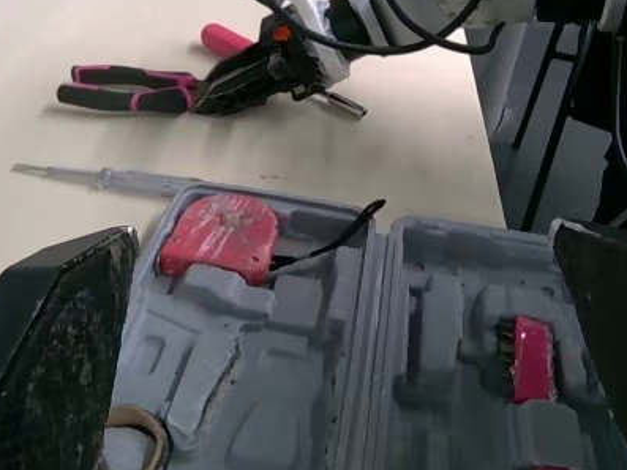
further back: point (114, 63) or point (419, 349): Point (114, 63).
further back: point (141, 208) or point (602, 365): Point (141, 208).
further back: point (504, 453) or point (201, 156): Point (201, 156).
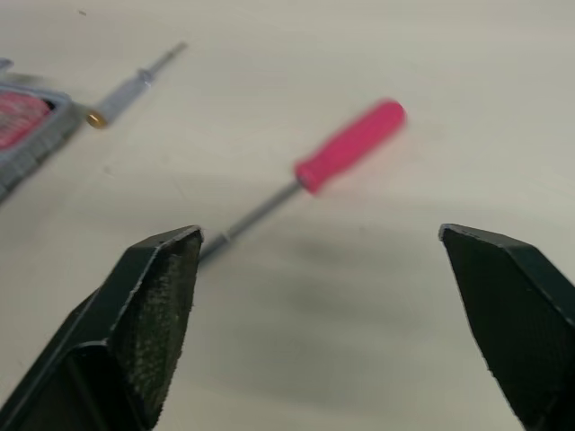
further back: point (318, 159) or point (507, 294): Point (318, 159).
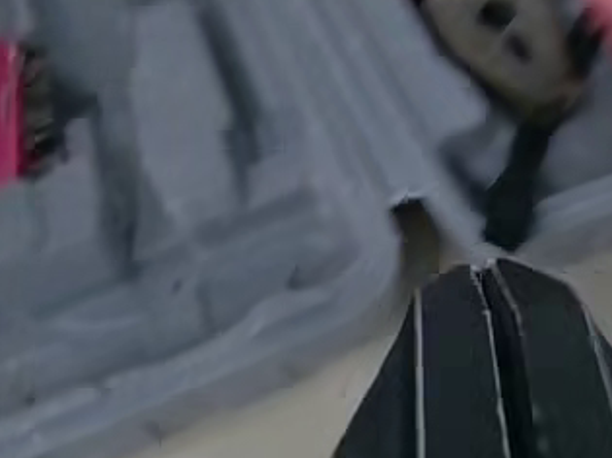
further back: point (544, 447) or point (377, 146): Point (377, 146).
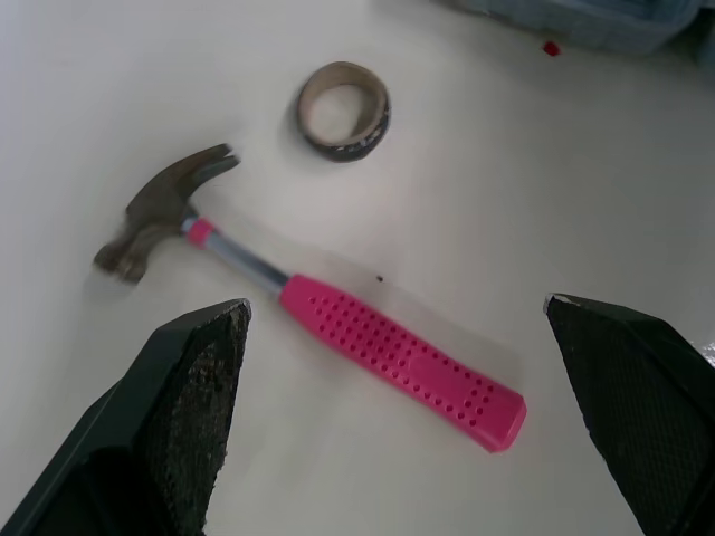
further back: point (403, 331) or point (688, 486): Point (403, 331).
